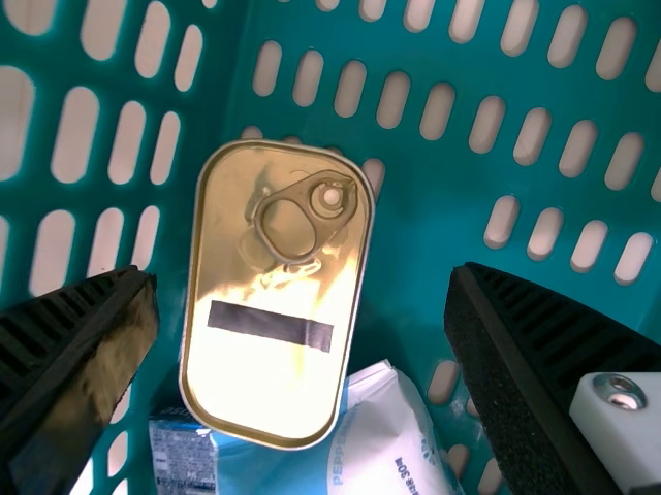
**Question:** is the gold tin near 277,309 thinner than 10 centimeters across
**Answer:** Yes

